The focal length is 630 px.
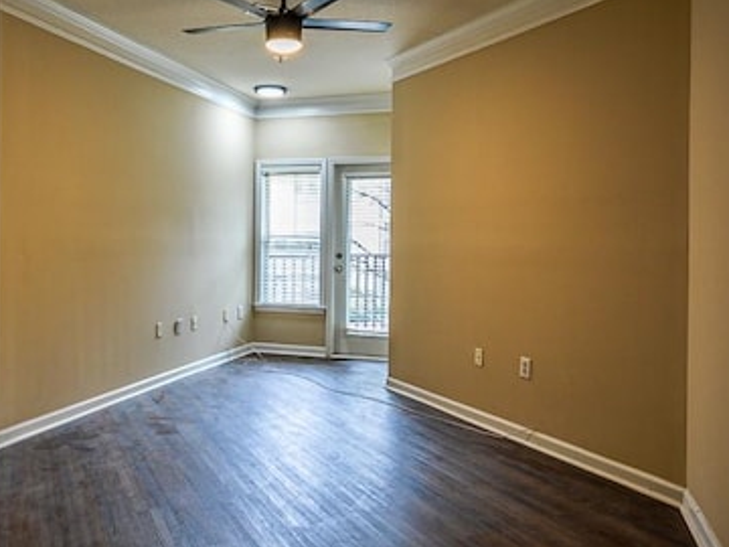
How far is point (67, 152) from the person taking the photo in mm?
3832

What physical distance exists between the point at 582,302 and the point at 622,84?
3.73 feet

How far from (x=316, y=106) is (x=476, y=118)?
8.13 ft

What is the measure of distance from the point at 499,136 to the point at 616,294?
1.27 metres

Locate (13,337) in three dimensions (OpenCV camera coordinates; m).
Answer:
(-2.03, 0.37, 3.48)

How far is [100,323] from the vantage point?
4.23 metres

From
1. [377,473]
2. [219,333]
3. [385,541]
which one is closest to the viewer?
[385,541]

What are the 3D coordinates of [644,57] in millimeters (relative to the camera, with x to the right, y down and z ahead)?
(1336, -1040, 3079)

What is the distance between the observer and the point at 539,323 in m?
3.73

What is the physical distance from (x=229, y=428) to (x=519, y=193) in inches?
91.0

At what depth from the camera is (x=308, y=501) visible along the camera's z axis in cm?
292

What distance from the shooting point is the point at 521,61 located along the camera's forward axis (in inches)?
150

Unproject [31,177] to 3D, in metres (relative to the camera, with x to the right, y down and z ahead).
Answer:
(-1.98, -0.57, 3.55)

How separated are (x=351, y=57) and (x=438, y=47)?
2.42 feet

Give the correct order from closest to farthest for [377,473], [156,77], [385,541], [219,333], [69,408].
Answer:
1. [385,541]
2. [377,473]
3. [69,408]
4. [156,77]
5. [219,333]

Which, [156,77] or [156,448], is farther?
[156,77]

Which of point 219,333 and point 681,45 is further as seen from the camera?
point 219,333

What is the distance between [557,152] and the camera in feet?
11.7

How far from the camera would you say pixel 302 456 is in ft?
11.5

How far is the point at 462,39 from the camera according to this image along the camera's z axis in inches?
165

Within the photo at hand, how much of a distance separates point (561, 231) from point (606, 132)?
578 millimetres

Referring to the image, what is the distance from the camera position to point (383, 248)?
6.21 m
